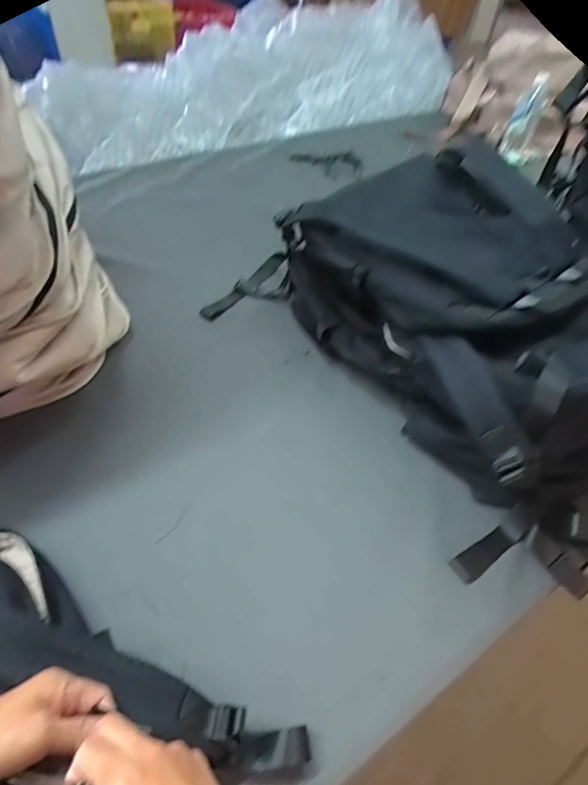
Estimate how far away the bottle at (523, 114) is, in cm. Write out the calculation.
Edges: (547, 72), (511, 165)
Actual size ≈ 27.8 cm
Apparent size = sqrt((547 - 511)^2 + (165 - 72)^2) = 100 px
Focal length ≈ 460 px
Depth = focal length * actual size / apparent size = 460 * 27.8 / 100 = 127.9 cm
